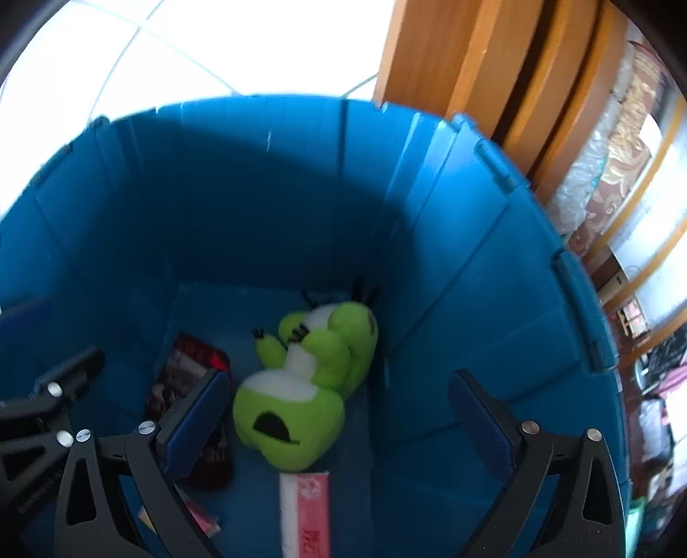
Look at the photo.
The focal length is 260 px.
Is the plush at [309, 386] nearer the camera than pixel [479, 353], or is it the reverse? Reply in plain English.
Pixel [479, 353], it seems.
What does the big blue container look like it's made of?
Plastic
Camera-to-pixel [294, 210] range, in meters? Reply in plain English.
That's 0.300 m.
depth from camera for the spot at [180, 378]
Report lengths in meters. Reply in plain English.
About 0.272 m from the camera.
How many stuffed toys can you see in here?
There is one stuffed toy.
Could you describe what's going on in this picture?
A black gripper is reaching over a deep blue bin that holds a green and white plush toy, a dark red and black item and a pink and white box or packet. The bin stands on a floor of pale tiles, with curved wooden slats beside it and some clutter in the background.
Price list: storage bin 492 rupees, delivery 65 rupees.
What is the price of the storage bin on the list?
The storage bin is priced at 492 rupees.
